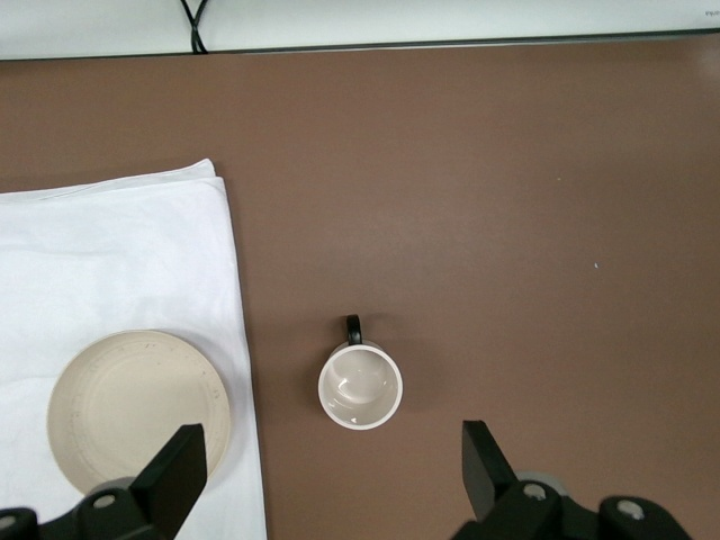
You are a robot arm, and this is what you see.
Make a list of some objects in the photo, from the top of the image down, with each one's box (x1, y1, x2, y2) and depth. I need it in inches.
- white cloth: [0, 160, 267, 540]; 22.0 in
- white mug: [318, 315, 403, 430]; 22.4 in
- beige plate: [47, 331, 231, 494]; 21.9 in

